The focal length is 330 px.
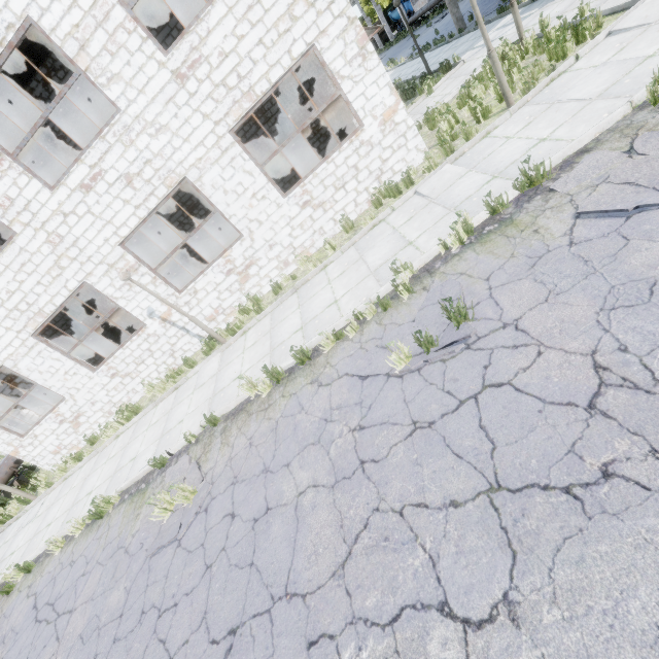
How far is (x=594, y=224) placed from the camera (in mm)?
4172

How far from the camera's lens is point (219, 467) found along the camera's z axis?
238 inches

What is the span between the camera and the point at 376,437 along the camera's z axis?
4.22 metres

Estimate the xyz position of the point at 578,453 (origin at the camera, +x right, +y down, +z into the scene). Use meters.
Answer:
(2.09, 1.04, 2.76)

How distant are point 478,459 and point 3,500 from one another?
22.0 meters

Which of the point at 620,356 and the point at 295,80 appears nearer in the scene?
the point at 620,356

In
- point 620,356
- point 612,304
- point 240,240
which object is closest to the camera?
point 620,356

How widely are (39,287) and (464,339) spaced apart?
11843 mm

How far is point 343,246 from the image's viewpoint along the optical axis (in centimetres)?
880

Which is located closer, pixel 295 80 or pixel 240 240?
pixel 240 240

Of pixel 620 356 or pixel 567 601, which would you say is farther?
pixel 620 356

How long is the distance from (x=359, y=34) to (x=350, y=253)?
5.10 meters

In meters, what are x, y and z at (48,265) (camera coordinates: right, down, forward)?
(-8.10, -1.86, 9.52)

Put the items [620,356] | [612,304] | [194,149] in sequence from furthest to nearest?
1. [194,149]
2. [612,304]
3. [620,356]

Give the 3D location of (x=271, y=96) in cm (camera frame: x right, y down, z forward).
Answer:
(-278, -1114, 1573)

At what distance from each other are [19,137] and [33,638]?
19297mm

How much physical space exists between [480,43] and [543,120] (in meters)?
11.3

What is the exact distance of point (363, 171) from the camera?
30.9 feet

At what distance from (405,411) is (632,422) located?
215 centimetres

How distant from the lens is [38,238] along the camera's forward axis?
9.12 metres

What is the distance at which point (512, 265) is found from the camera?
4.63 m

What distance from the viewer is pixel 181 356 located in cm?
1139

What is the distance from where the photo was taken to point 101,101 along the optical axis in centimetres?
1495
